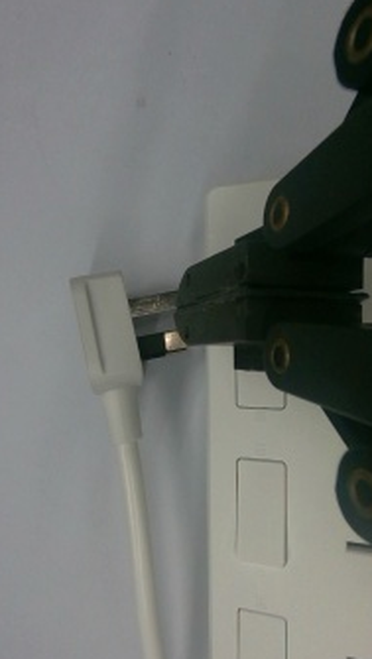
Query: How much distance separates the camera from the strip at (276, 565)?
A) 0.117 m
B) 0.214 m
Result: A)
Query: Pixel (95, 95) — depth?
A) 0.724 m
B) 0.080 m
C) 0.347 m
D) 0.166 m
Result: D)
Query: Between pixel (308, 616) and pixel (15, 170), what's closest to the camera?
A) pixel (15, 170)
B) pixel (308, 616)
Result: B)
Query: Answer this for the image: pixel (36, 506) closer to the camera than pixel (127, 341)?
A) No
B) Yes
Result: A)
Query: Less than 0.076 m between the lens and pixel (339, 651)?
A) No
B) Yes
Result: A)
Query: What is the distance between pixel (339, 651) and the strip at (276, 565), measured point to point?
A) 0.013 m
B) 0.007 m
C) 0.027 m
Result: C)
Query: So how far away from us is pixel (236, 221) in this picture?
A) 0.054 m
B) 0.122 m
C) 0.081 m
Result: B)
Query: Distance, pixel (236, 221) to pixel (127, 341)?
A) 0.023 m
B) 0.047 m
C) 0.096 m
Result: B)
